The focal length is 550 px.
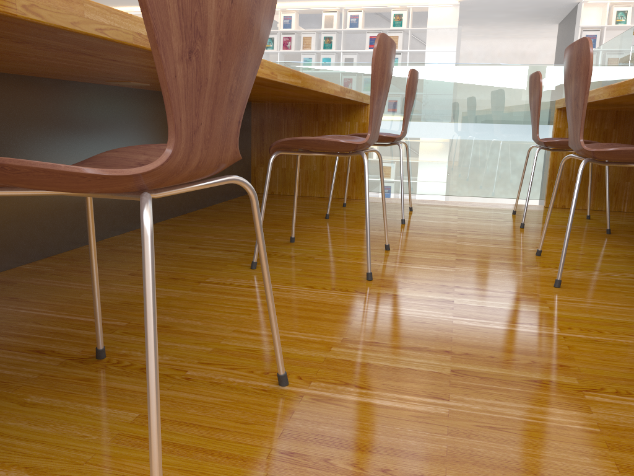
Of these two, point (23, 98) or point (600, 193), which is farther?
point (600, 193)

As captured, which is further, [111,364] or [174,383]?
[111,364]

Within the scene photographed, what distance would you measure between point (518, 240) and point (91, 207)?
178cm

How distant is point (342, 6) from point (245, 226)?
24.1 ft

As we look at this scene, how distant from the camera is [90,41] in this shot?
2.76 feet

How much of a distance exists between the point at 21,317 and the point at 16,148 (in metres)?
0.61

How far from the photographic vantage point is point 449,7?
847 centimetres

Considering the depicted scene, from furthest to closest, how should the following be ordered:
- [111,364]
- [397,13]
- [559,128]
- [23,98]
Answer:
[397,13]
[559,128]
[23,98]
[111,364]

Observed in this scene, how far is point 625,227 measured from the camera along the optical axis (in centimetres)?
260

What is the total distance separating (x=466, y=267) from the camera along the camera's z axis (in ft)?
5.82

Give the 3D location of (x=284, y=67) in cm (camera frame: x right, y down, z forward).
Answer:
(-10, -51, 163)

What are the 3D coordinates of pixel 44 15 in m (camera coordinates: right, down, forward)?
(-0.35, -0.28, 0.70)

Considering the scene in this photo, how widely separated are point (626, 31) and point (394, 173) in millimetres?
2770

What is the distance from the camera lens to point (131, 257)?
1.78 m

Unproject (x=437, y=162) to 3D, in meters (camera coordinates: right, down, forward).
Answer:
(0.72, -0.45, 3.29)

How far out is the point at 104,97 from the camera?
197cm

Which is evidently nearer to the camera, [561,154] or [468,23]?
[561,154]

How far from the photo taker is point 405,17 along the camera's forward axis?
8.66 meters

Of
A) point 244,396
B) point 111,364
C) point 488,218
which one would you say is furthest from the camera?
point 488,218

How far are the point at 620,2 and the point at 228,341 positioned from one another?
8883 millimetres

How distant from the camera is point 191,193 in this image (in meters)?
2.67

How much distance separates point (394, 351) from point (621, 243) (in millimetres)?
1559

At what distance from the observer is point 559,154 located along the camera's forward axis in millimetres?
3109
